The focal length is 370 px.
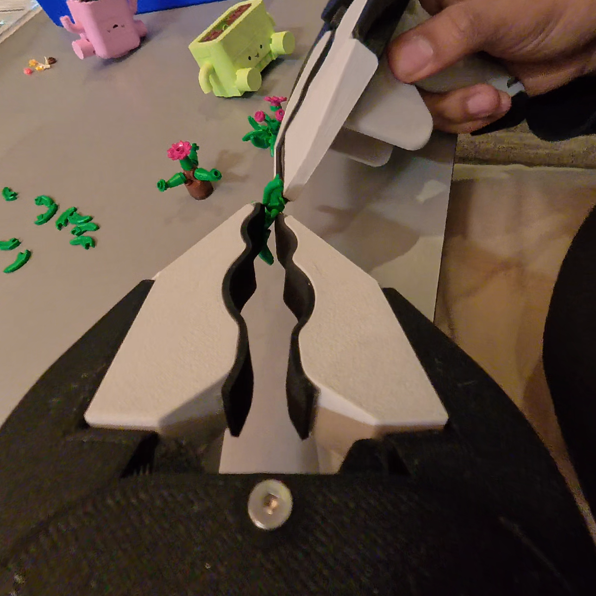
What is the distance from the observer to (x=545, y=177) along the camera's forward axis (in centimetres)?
21.4

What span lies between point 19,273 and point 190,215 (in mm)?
119

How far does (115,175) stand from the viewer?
260 mm

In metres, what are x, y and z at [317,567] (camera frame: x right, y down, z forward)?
(0.002, 0.031, 0.049)

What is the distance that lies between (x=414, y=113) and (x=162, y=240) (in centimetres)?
15.8

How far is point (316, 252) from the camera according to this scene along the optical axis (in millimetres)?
108

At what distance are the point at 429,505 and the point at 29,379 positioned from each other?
21.6cm

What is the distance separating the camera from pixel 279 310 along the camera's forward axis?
0.192m

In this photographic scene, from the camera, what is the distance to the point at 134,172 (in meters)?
0.257

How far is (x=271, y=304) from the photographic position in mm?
195

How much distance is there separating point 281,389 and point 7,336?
0.550 feet

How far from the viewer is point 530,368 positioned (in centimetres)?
17.2

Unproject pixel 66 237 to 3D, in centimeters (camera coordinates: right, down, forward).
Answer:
(-15.9, -4.3, 24.1)

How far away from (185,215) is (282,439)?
0.476ft

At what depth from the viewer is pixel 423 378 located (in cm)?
7.6

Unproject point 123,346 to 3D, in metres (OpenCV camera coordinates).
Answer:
(-0.037, 0.009, 0.078)

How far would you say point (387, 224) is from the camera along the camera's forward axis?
8.02 inches
